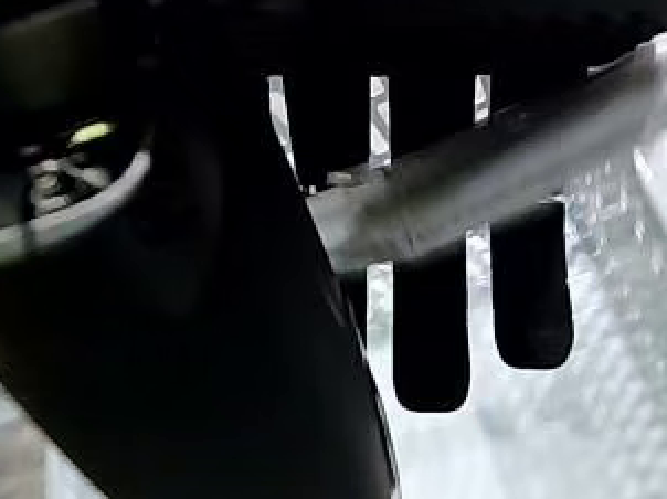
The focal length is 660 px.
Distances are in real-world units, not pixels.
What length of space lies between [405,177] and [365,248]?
0.011 metres

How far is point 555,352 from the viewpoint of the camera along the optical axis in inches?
4.73

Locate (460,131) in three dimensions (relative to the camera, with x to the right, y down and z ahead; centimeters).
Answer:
(1.8, -1.6, 9.1)

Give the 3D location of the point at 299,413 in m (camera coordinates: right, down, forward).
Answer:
(-0.004, 0.018, 0.071)

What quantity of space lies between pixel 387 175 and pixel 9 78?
0.048 meters

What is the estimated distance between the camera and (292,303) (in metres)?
0.066

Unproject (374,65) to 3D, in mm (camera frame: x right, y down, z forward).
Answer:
(4, -18, 65)

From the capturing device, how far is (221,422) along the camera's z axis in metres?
0.067

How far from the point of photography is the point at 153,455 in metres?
0.069

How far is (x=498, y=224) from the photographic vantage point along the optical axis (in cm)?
9.6

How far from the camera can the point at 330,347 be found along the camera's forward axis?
0.072m

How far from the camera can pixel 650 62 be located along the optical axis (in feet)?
0.292

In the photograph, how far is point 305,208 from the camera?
0.068 metres

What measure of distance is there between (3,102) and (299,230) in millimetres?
28

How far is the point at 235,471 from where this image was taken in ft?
0.236
